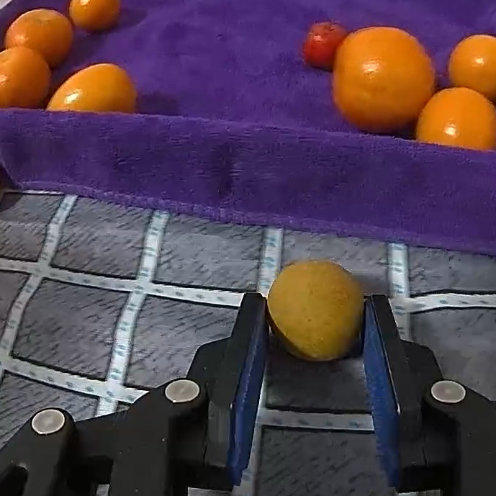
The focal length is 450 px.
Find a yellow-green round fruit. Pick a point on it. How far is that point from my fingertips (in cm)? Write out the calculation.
Where the fingertips would meet: at (318, 317), depth ≈ 12.9 cm
Yellow-green round fruit: at (312, 301), depth ≈ 11.0 cm
Forward = object depth - fingertip depth = 11.0 - 12.9 = -1.9 cm
Right of the fingertips ≈ -0.2 cm
Down from the fingertips ≈ -1.0 cm
Straight-line distance = sqrt(forward^2 + right^2 + down^2) = sqrt((-1.9)^2 + (-0.2)^2 + (-1.0)^2) = 2.2 cm
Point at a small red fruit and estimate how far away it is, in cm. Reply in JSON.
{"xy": [325, 37], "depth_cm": 20.2}
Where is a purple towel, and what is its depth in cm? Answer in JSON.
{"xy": [236, 132], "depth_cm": 13.3}
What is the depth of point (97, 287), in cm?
13.4
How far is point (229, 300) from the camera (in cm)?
13.4
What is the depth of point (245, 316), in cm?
10.4
